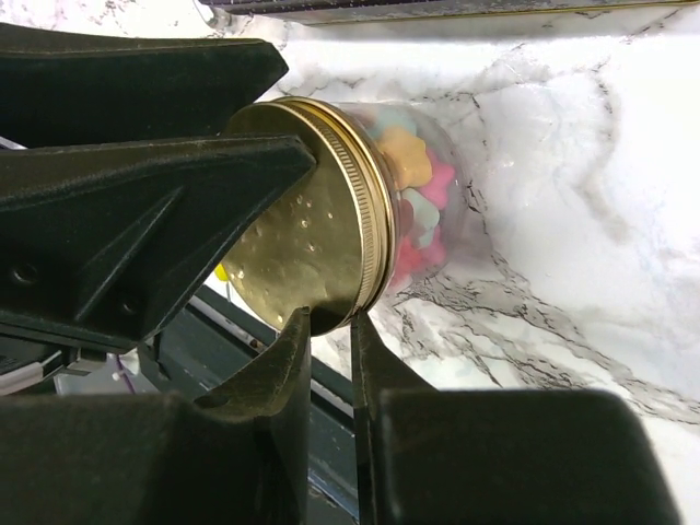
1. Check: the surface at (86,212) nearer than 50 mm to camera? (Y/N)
N
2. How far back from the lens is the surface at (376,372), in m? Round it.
0.09 m
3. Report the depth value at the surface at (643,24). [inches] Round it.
5 in
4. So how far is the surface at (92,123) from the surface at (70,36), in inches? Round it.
1 in
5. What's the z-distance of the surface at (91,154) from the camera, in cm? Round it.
10 cm
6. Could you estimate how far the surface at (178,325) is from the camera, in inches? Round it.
15 in
